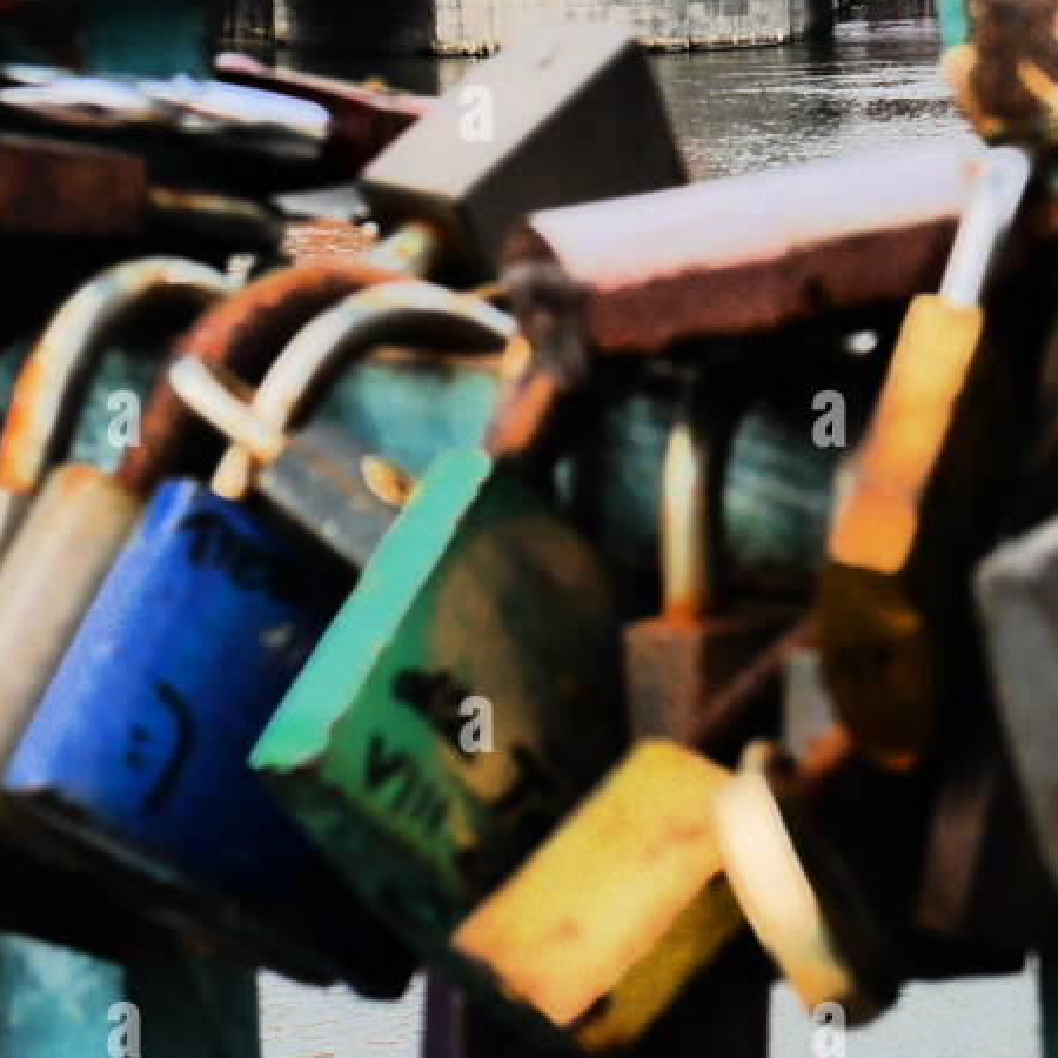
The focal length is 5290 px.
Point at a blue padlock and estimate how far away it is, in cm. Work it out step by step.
Pixel: (226, 661)
Edge pixels: (165, 906), (330, 306)
Size in pixels = √((330 − 165)² + (906 − 306)²) = 622 px
Actual size ≈ 6.4 cm
Distance from the camera = focal length × actual size / size in pixels = 5290 × 6.4 / 622 = 54.4 cm
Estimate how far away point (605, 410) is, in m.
0.540
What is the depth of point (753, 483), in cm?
54.0
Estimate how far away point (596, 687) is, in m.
0.541
